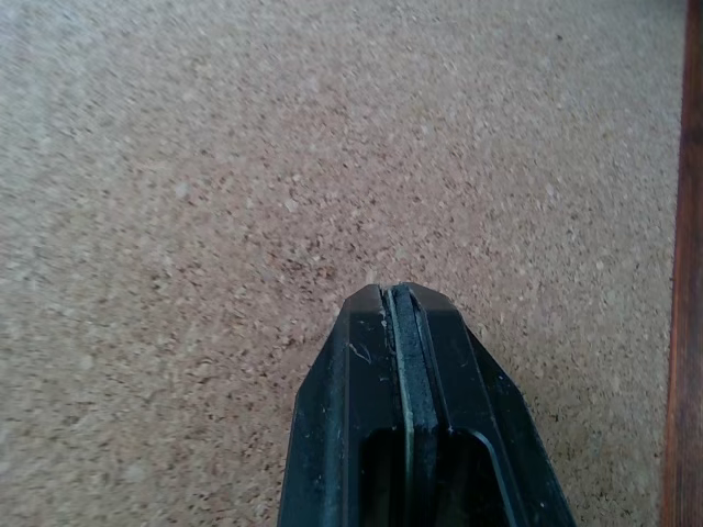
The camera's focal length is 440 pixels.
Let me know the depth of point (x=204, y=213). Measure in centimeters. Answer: 12.7cm.
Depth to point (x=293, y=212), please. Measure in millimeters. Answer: 131mm.
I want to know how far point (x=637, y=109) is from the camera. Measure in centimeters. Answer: Depth: 17.2cm.
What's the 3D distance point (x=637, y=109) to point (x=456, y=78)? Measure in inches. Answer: About 3.0in, straight-line.
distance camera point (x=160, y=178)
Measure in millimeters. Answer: That's 130mm.
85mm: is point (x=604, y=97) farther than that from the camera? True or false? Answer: true
